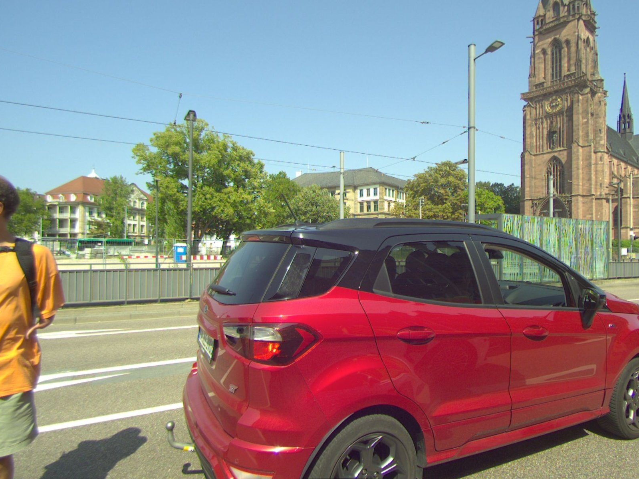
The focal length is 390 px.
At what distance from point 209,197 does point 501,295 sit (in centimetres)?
5799

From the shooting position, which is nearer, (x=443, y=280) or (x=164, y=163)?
(x=443, y=280)

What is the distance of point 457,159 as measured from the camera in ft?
48.5

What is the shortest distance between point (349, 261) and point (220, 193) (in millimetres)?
60147

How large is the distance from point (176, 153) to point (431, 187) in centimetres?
4682

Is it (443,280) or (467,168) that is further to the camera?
(467,168)

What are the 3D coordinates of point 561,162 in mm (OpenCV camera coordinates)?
(47241, -14391, 73854)

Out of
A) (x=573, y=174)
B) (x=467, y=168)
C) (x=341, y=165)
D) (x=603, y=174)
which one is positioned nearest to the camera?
(x=467, y=168)

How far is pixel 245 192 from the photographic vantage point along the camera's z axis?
63.0 m

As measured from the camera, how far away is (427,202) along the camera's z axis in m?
76.0

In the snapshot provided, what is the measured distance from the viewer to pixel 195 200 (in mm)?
58377

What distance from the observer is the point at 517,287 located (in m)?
3.28

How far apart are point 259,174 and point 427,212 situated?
32850 millimetres

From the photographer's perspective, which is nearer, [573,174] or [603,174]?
[573,174]

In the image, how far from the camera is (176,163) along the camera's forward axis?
6337cm

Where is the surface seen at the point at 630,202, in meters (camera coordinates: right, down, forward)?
(60.87, -6.95, 73.10)

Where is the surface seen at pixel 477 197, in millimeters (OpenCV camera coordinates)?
(29707, -7616, 72180)

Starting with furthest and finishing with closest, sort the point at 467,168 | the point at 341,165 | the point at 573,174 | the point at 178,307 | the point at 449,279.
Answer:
the point at 573,174 > the point at 341,165 > the point at 467,168 > the point at 178,307 > the point at 449,279

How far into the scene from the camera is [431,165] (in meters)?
77.4

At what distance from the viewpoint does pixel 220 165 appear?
202ft

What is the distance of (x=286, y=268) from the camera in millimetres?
1963

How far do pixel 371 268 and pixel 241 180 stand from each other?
222 feet

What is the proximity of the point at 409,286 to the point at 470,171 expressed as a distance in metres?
12.6
